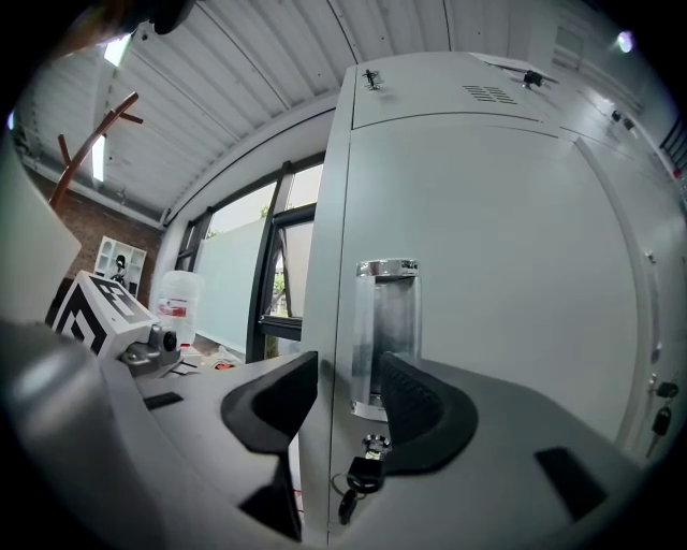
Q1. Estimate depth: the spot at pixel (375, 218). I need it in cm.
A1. It's 12.2 cm away.

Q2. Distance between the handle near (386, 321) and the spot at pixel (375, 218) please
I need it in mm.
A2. 78 mm

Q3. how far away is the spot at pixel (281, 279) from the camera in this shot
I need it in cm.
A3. Maybe 125.3 cm.

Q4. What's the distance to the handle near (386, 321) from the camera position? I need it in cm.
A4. 10.1 cm from the camera.

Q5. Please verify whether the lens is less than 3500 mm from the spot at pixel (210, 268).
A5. Yes

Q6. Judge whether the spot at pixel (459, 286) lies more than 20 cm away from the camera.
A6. No

